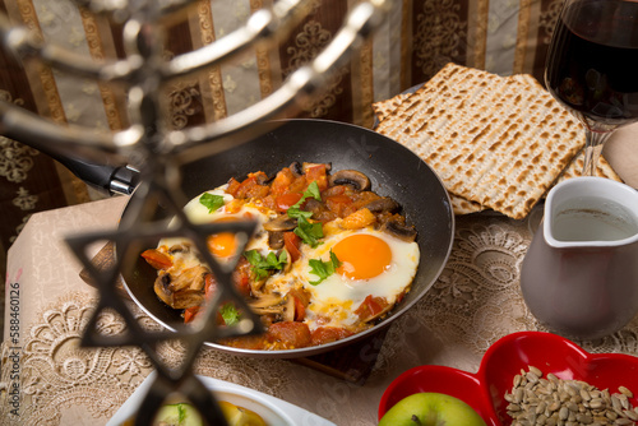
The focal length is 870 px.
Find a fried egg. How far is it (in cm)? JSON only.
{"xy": [355, 273], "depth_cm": 63.5}
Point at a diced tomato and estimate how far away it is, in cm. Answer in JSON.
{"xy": [291, 333], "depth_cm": 58.3}
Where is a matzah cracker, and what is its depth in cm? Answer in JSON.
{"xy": [489, 135], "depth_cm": 73.4}
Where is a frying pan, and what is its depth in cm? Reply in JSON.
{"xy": [341, 154], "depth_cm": 73.6}
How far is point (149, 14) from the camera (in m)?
0.328
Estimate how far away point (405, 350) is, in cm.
59.9
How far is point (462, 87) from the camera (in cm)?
78.8
